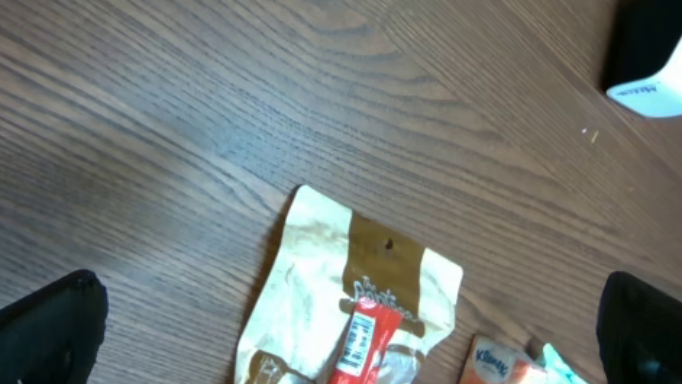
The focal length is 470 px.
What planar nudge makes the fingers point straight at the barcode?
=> 0.6 cm right; 16.0 cm down
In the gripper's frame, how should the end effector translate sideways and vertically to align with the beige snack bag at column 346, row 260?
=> 0.1 cm right; 12.4 cm down
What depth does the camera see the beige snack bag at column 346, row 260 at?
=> 28.5 cm
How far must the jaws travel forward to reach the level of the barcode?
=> 11.6 cm
